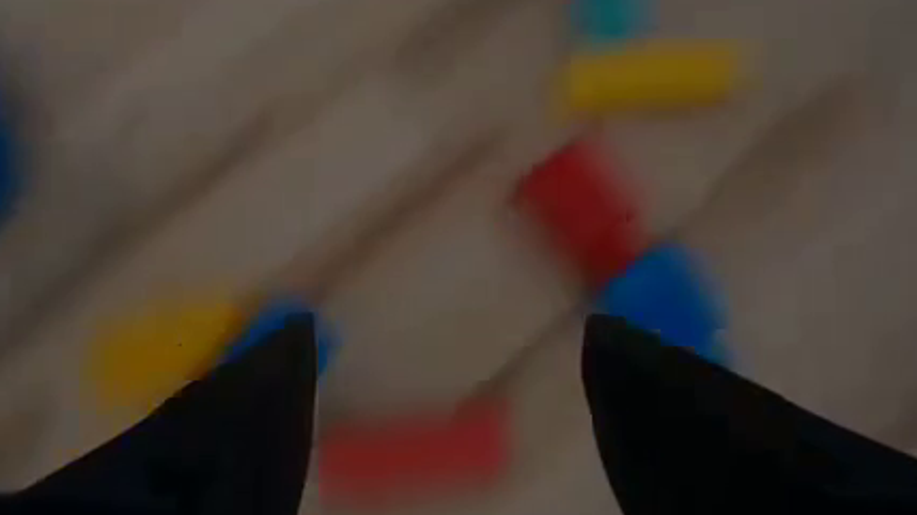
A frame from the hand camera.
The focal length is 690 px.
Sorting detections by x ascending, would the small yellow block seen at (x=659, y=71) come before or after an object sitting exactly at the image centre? after
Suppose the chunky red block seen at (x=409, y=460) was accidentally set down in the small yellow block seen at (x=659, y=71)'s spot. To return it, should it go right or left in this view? left
